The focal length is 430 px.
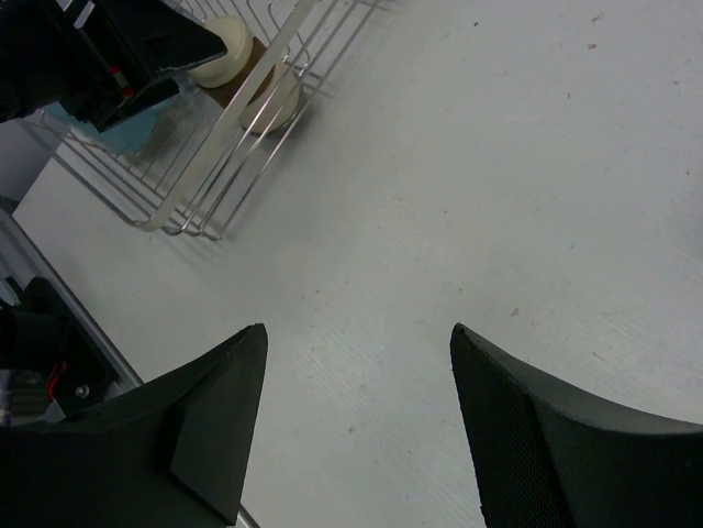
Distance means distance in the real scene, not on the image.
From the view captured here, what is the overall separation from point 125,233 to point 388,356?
35.6 cm

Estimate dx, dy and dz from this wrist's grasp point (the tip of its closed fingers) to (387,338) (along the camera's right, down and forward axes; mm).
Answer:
(23, 37, 207)

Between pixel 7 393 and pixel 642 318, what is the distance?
62.0cm

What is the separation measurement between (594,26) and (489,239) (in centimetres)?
19.9

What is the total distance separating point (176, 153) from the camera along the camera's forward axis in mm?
506

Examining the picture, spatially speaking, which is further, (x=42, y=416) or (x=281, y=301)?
(x=42, y=416)

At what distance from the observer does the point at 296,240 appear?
1.358 ft

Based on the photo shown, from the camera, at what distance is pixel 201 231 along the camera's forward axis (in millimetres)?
413

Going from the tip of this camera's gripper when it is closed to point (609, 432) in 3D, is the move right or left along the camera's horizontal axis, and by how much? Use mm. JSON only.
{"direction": "right", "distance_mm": 32}

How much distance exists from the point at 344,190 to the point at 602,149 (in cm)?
21.6

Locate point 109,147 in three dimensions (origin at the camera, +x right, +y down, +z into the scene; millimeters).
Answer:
(-292, -143, 498)

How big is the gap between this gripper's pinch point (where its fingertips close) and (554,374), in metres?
0.214

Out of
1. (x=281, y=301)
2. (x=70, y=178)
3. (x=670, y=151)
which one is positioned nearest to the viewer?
(x=670, y=151)

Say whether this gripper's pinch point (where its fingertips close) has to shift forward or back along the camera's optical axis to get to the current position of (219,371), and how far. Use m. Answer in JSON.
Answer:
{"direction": "back", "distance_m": 0.051}

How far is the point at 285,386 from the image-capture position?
38.1 centimetres

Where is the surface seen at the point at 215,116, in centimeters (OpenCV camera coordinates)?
(-16.6, -17.8, 49.4)

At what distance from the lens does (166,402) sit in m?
0.079

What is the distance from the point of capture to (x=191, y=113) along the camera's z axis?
51.2 cm

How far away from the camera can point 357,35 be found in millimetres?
447

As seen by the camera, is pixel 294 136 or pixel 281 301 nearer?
pixel 281 301

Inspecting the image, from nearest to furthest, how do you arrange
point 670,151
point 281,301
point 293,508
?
point 670,151 < point 293,508 < point 281,301

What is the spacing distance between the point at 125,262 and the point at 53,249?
0.457 feet

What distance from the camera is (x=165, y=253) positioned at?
1.558ft

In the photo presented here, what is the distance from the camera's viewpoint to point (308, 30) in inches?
18.64

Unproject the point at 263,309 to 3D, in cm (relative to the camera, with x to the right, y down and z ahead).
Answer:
(-9.2, 3.6, 40.9)

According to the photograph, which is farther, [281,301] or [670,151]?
[281,301]

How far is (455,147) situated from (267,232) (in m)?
0.195
